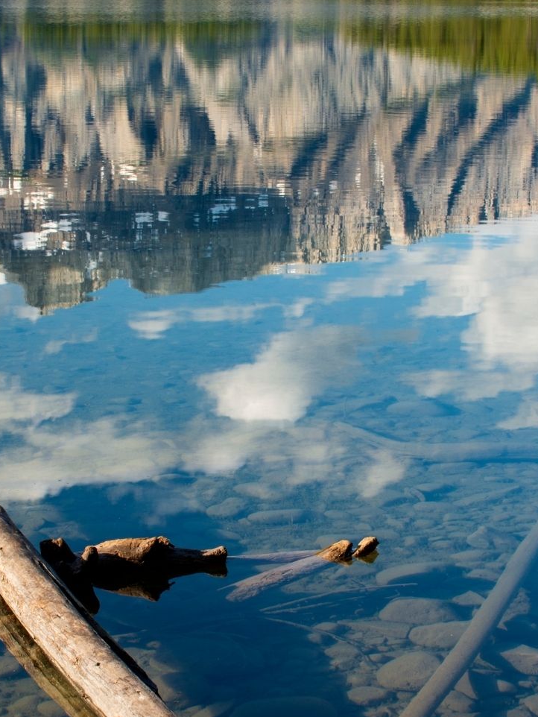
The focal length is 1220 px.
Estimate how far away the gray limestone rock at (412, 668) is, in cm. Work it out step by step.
Opposite edges: (384, 688), (436, 655)
Physical size ≈ 33.2 cm
Size in the image = √((436 - 384)² + (688 - 655)²) = 62 px
Depth = focal length · physical size / size in the image = 1220 · 33.2 / 62 = 653.3 cm
